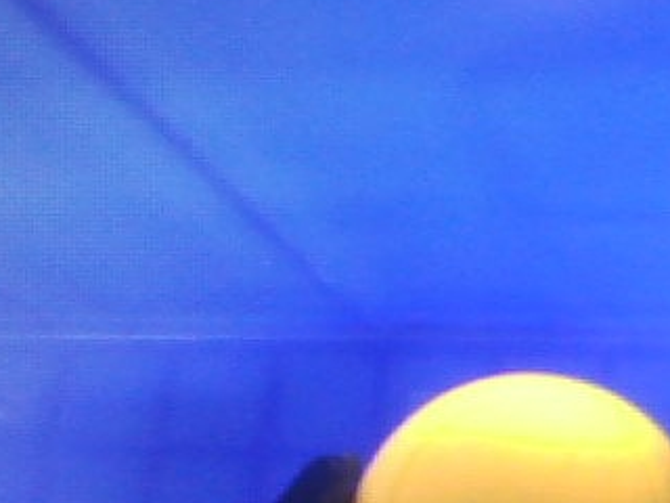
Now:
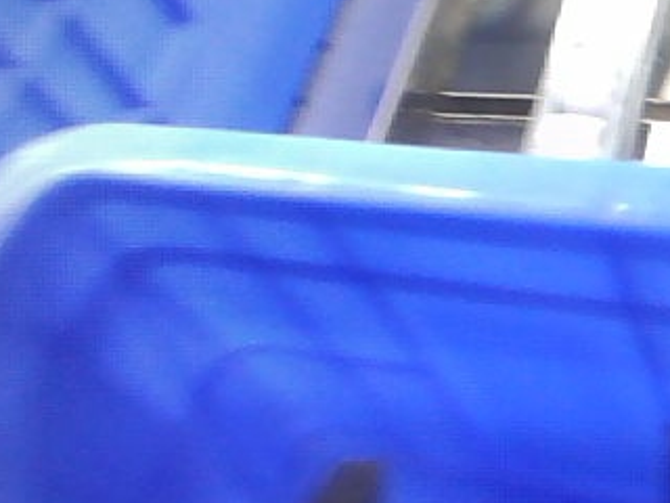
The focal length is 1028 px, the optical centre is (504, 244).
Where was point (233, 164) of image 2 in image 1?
out of view
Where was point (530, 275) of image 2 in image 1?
out of view
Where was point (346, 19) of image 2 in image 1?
out of view
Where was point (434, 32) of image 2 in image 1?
out of view
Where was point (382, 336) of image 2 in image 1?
out of view
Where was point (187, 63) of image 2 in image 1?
out of view
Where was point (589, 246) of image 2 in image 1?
out of view
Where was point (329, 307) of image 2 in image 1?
out of view
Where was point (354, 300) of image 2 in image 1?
out of view
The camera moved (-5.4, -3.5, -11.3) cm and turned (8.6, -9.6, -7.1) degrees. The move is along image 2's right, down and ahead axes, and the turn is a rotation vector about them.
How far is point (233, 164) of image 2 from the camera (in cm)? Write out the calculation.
Match in image 1: out of view, so can't triangulate
Estimated depth ≈ 22.0 cm
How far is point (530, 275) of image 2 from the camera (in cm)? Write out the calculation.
Match in image 1: out of view, so can't triangulate
Estimated depth ≈ 21.6 cm
